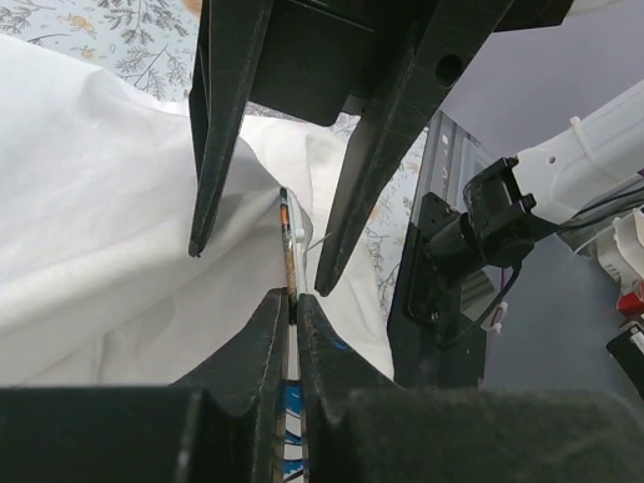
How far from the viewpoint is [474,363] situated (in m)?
0.530

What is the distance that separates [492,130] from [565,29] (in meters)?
0.173

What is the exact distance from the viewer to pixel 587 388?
0.627 m

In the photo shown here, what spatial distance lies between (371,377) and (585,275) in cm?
79.9

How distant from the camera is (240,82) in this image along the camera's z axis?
14.3cm

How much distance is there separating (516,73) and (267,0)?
0.651 metres

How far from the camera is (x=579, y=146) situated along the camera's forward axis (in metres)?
0.417

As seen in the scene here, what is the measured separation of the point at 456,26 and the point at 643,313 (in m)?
0.780

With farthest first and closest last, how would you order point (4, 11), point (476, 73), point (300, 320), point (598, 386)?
point (476, 73) > point (598, 386) > point (4, 11) > point (300, 320)

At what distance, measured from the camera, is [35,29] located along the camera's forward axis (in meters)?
0.417

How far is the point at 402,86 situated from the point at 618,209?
0.751 meters

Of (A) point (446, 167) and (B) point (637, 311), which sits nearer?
(A) point (446, 167)

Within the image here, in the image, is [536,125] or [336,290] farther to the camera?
[536,125]

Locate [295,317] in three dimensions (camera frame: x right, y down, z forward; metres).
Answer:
(-0.007, 0.019, 0.125)

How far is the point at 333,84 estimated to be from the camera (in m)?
0.159

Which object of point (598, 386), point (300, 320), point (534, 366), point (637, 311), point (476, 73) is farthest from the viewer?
point (637, 311)

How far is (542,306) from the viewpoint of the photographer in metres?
0.662

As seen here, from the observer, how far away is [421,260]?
552 millimetres

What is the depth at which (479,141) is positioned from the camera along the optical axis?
0.792 m

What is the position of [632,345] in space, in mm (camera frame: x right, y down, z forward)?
(416, 139, 672)

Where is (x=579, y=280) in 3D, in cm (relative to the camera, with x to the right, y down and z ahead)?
(38.9, 5.8, 75.4)

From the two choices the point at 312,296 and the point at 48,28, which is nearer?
the point at 312,296
